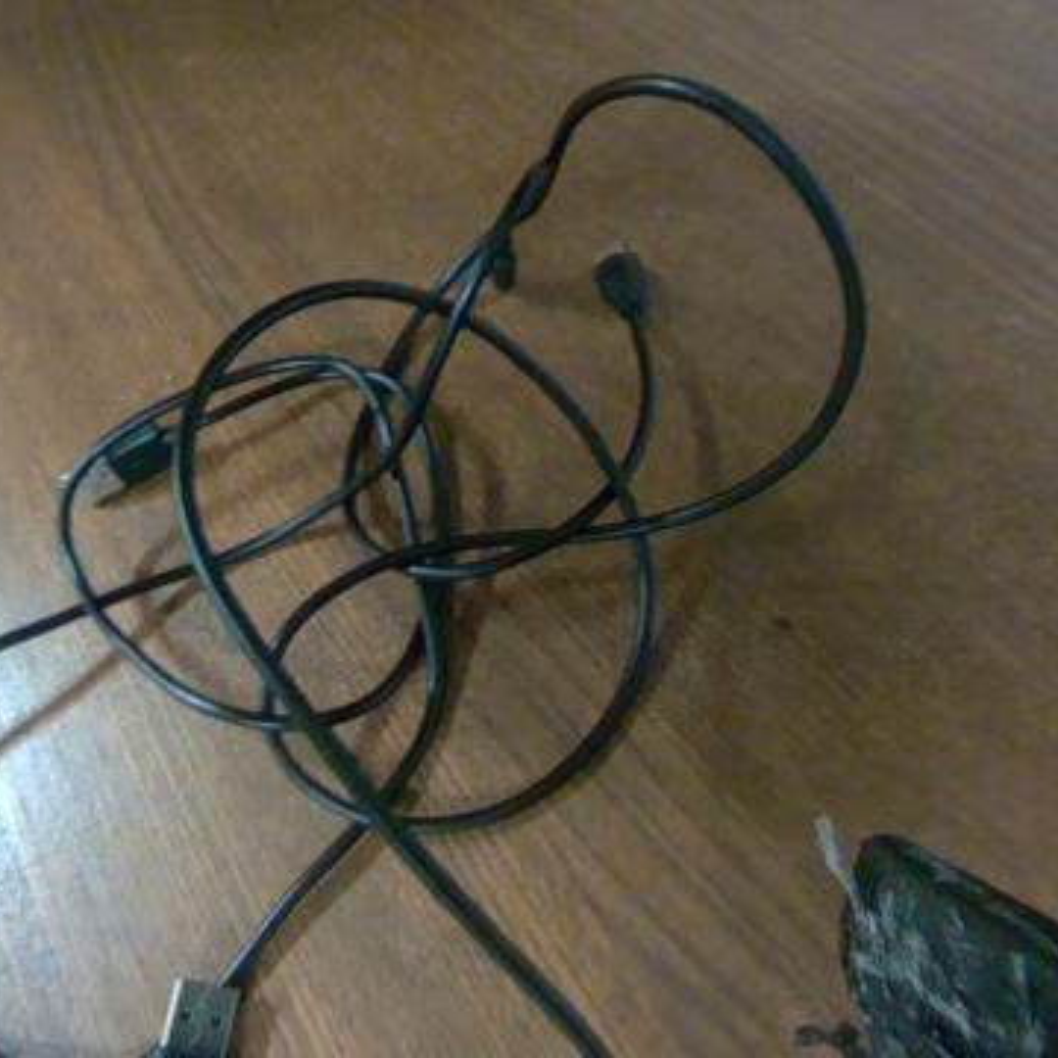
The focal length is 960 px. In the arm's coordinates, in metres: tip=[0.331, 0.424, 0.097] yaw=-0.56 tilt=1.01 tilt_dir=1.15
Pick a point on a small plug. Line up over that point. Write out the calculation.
Small plug: at (621, 268)
Going straight down, the gripper lands at: (510, 996)
Error right in the image ~ 0.042 m
Error up in the image ~ 0.181 m
Image right, in the arm's axes = (cos(yaw), sin(yaw)) = (cos(-0.56), sin(-0.56)) = (0.847, -0.531)
Image up, in the arm's axes = (-sin(yaw), cos(yaw)) = (0.531, 0.847)
Move = error right * image right + error up * image up = 0.042 * (0.847, -0.531) + 0.181 * (0.531, 0.847) = (0.132, 0.131) m
Target = tip + move = (0.331, 0.424) + (0.132, 0.131) = (0.463, 0.555) m
Length of the move = sqrt(0.132**2 + 0.131**2) = 0.186 m
Lined up before moving (within 0.02 m)? 0.186 >= 0.02, so no
